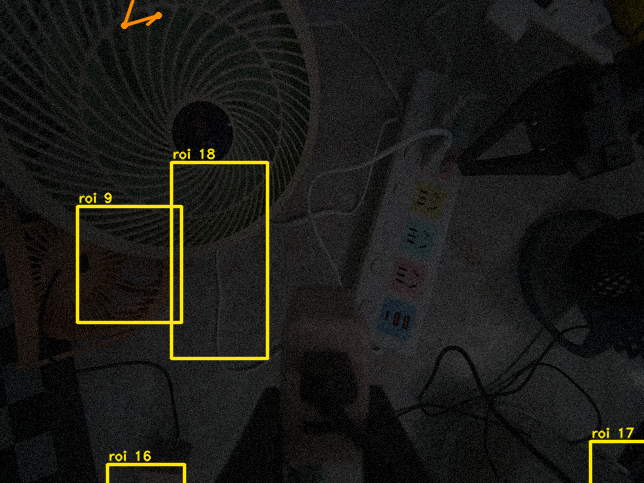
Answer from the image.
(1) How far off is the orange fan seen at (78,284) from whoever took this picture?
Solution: approximately 248 mm
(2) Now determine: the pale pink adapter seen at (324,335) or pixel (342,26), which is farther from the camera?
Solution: pixel (342,26)
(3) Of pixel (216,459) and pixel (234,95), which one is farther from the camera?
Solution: pixel (216,459)
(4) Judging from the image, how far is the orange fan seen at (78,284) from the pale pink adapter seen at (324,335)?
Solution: approximately 288 mm
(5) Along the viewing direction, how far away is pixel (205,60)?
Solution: approximately 184 mm
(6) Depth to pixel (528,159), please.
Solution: approximately 238 mm
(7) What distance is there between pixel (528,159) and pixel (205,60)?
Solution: approximately 270 mm
